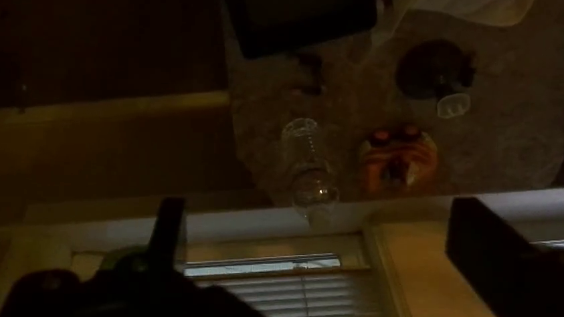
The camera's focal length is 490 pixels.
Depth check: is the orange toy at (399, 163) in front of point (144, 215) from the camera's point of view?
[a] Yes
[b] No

a

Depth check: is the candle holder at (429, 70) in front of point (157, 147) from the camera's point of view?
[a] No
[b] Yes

b

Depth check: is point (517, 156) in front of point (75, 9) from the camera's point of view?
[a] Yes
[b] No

a

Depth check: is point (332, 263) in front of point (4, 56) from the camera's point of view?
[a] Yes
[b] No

a

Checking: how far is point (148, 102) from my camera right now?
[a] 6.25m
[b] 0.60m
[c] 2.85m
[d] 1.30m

d

